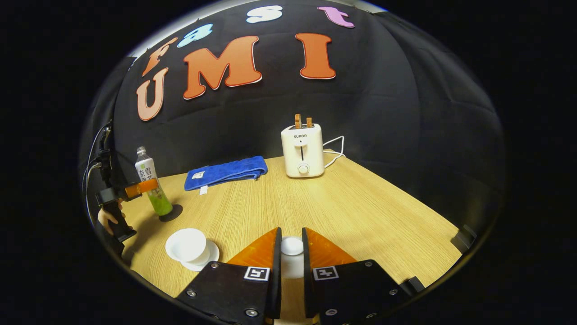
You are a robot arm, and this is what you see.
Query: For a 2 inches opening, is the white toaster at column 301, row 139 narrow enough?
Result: No.
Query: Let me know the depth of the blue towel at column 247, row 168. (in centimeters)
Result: 53.2 centimeters.
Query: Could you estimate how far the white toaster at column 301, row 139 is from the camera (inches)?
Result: 16.0 inches.
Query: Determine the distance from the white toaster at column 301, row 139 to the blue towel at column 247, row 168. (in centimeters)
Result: 25.1 centimeters.
